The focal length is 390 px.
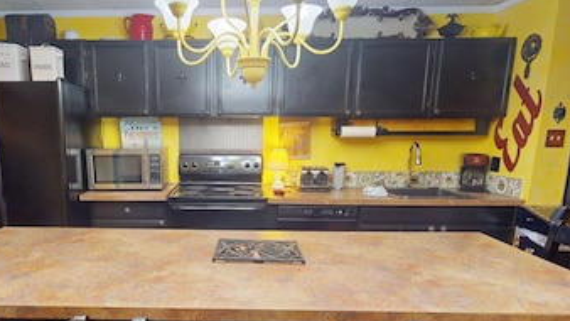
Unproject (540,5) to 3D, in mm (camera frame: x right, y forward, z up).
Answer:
(1782, 3379, 1070)

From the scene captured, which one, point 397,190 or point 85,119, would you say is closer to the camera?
point 85,119

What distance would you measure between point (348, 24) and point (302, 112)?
820mm

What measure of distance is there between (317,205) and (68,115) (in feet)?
6.66

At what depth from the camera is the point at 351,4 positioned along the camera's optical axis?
155cm

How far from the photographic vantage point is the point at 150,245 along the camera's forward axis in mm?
1517

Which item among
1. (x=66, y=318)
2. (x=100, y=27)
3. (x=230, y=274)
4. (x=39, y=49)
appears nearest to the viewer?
(x=66, y=318)

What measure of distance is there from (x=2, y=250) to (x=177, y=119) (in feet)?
7.66

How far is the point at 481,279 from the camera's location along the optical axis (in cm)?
135

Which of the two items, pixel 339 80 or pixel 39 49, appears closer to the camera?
pixel 39 49

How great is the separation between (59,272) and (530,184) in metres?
3.33

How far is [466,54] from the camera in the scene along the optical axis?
3561 millimetres

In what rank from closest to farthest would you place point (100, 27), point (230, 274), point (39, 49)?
point (230, 274) → point (39, 49) → point (100, 27)

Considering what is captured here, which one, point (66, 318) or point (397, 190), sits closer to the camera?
point (66, 318)

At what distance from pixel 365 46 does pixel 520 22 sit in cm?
118

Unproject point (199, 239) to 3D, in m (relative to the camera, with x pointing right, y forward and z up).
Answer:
(-0.39, 1.67, -0.35)

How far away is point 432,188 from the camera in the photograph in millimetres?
3873

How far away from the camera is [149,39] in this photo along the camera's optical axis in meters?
3.28

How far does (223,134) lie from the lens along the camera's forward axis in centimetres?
365

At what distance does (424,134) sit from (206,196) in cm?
202

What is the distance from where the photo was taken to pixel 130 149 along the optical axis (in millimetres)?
3145

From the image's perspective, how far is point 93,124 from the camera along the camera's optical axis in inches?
132

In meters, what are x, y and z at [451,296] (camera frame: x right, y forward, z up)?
(0.46, 1.18, -0.40)
